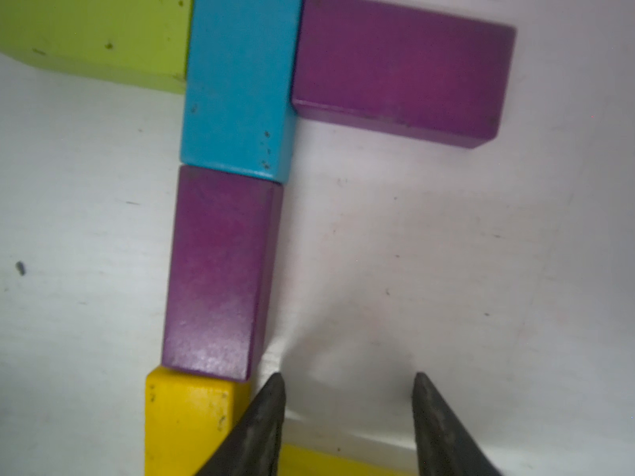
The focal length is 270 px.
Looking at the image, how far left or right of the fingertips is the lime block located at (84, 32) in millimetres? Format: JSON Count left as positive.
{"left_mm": 73}
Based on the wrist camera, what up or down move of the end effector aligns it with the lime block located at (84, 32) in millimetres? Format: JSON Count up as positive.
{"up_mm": 102}
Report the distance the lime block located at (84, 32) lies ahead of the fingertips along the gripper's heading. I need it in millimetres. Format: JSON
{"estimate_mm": 27}
